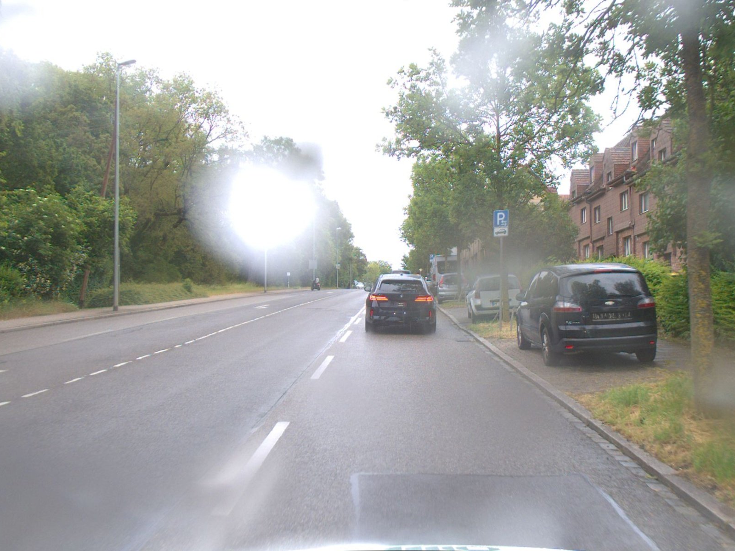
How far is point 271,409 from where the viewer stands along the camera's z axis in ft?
27.2

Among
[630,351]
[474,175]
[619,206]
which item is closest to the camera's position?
[630,351]

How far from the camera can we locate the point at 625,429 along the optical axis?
23.8ft

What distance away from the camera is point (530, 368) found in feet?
39.7

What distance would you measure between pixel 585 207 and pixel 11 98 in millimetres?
42965

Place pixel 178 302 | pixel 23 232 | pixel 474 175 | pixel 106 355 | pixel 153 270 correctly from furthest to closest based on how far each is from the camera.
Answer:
pixel 153 270 > pixel 178 302 > pixel 23 232 > pixel 474 175 > pixel 106 355

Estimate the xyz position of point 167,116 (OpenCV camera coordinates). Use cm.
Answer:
(-1660, -1259, 6246)

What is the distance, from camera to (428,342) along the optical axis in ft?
55.1

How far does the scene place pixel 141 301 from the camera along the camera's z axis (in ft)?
125

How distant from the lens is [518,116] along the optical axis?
61.4ft

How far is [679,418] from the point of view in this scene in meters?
6.63

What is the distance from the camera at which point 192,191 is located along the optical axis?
62.9 metres

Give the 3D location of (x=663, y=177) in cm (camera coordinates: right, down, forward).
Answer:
(592, -186, 1460)

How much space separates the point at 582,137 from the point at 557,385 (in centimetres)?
1155

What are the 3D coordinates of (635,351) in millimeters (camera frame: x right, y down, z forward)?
(4494, 1223, 12242)

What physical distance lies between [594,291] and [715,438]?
5790 mm

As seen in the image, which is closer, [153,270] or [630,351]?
[630,351]

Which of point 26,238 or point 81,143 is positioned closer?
point 26,238

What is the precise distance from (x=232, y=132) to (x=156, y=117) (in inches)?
252

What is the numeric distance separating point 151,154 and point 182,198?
4135 mm

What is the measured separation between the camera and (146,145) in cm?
6067

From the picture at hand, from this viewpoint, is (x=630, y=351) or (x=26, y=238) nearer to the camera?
(x=630, y=351)

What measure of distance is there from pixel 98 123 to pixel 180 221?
56.3ft
